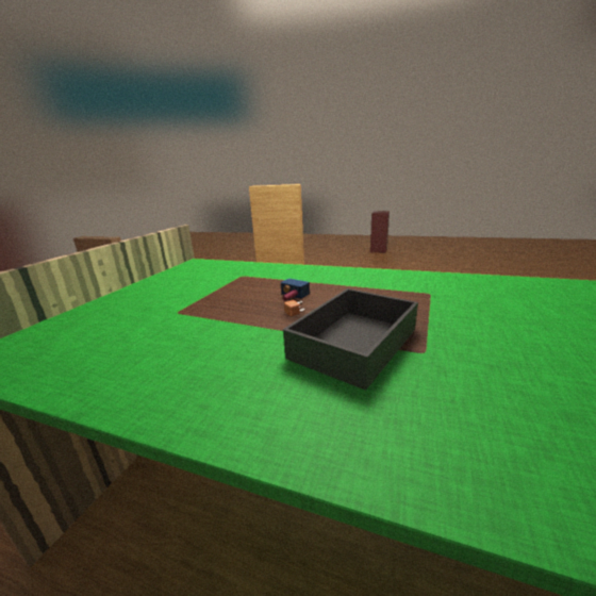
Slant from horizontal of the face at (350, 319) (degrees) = 1
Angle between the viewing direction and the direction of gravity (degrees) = 68
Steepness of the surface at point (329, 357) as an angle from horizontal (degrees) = 90
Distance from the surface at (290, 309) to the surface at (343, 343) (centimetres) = 19.8
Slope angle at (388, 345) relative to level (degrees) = 90
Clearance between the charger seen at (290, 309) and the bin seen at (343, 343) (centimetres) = 10.0
